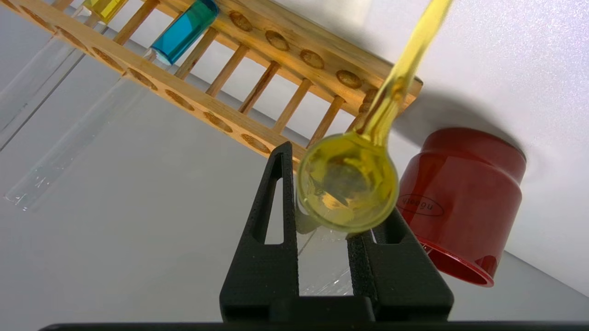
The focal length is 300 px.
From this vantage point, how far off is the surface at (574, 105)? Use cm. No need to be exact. 15
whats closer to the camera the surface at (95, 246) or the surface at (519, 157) surface at (519, 157)
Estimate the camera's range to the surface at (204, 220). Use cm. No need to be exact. 38
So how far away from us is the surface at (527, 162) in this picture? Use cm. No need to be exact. 21
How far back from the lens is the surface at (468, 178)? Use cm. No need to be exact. 19
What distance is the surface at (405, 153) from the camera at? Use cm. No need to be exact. 30
